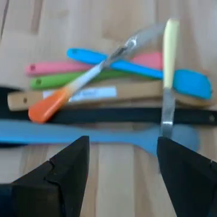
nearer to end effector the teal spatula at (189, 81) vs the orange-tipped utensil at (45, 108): the orange-tipped utensil
